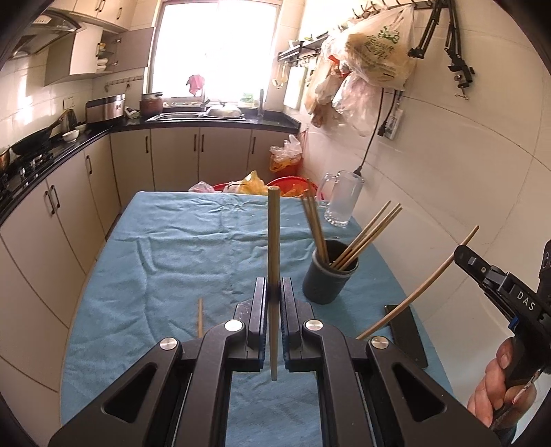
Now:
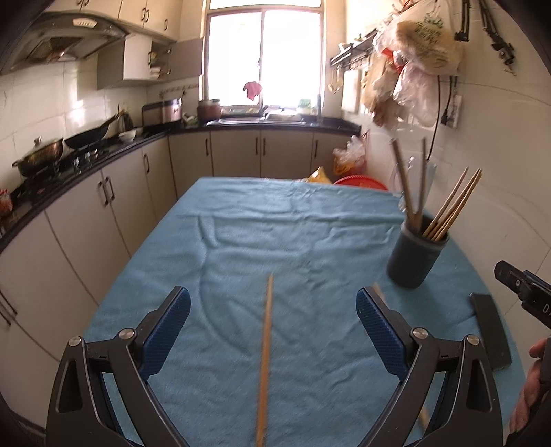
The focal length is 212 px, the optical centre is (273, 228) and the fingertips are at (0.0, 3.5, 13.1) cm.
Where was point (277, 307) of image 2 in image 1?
[207, 327]
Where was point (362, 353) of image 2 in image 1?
[277, 362]
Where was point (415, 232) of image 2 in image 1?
[323, 264]
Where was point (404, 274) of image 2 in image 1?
[316, 294]
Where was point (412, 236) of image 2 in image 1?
[321, 267]
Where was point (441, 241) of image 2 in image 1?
[347, 270]
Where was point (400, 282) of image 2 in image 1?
[313, 300]
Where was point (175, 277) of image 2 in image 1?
[125, 304]
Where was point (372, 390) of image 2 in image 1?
[287, 390]
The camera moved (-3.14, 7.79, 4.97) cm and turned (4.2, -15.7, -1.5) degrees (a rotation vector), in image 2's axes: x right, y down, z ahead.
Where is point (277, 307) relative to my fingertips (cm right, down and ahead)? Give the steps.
In image 1: (207, 327)
Lens distortion: too large to triangulate
Depth ≈ 25.9 cm
Right of the camera ≈ 0.5 cm
Down from the camera ≈ 10.2 cm
From the fingertips = (right, down, depth) - fingertips = (0.5, 10.2, 25.9) - (0.0, 3.5, 13.1) = (0.5, 6.7, 12.8) cm
Between the fingers? no
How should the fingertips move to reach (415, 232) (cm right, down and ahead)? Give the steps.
In image 1: (323, 264)
Lens distortion: significant, but it mostly cancels in the depth
With the camera's turn undone = (323, 264) rotated by (-4.2, 15.7, 1.5) degrees = (391, 288)
Parallax in y = 288 - 232 = 56 px
Pixels from centre = 288 - 228 = 60 px
Depth = (focal length · move down - pixels from centre · move ahead) / parallax = (212 · 7.79 - 60 · 4.97) / 56 = (1651.48 - 298.2) / 56 = 1353.28 / 56 = 24.2 cm
Right of the camera ≈ 19.3 cm
Down from the camera ≈ 0.5 cm
From the fingertips = (right, down, depth) - fingertips = (19.3, 0.5, 24.2) - (0.0, 3.5, 13.1) = (19.3, -3.0, 11.1) cm
Between the fingers? no
